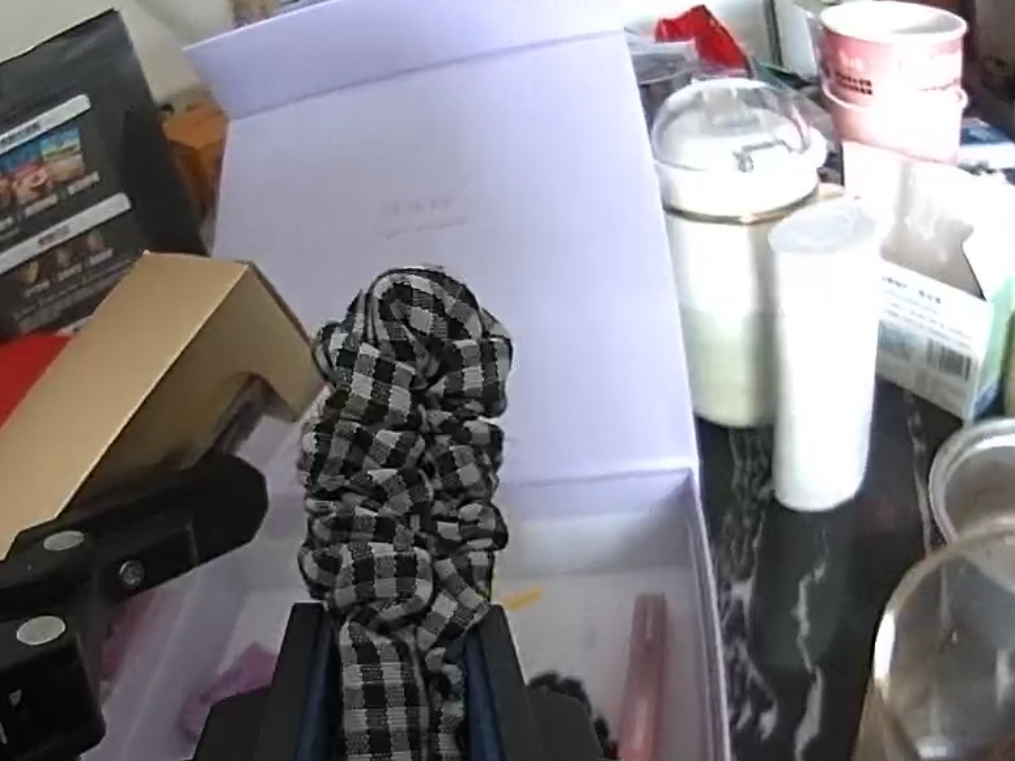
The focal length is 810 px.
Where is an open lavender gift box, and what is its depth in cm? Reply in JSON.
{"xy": [625, 557], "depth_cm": 33.1}
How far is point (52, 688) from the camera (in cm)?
9.4
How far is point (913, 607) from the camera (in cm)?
16.8
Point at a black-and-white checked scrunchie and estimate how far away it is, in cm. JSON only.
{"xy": [410, 505], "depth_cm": 11.6}
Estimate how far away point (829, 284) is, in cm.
27.0
